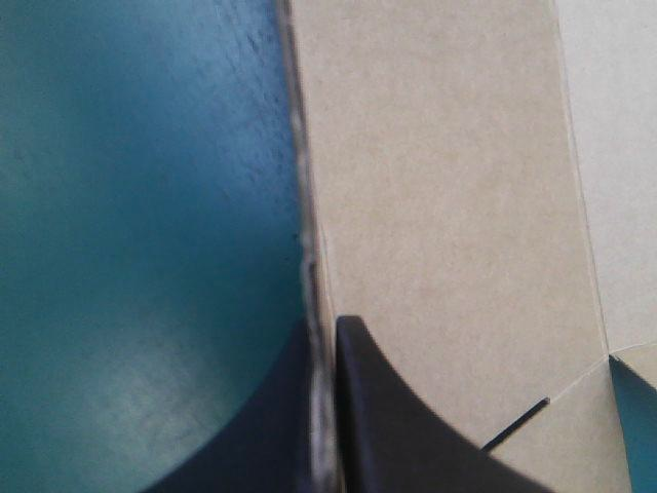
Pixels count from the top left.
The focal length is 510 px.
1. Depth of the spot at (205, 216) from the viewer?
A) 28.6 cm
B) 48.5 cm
A
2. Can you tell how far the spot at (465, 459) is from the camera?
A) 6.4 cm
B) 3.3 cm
A
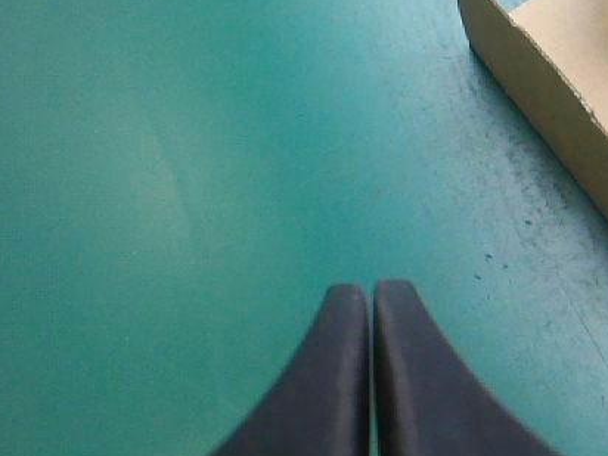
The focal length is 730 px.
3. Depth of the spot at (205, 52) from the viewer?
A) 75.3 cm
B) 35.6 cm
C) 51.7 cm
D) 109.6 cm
C
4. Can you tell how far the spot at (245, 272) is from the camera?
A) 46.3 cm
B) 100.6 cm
A
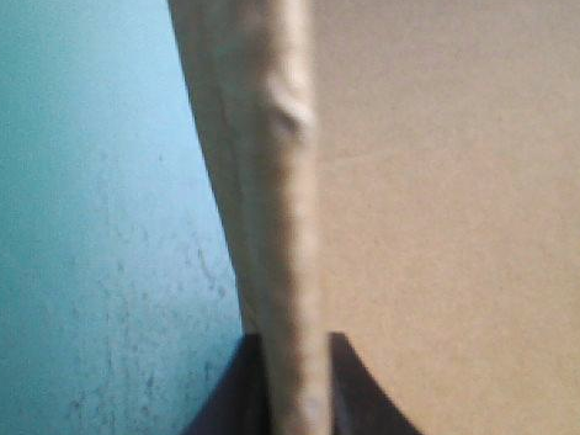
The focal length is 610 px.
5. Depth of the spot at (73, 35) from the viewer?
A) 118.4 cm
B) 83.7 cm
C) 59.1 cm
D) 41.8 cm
D
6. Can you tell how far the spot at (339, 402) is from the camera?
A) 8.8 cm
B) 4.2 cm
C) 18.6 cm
A
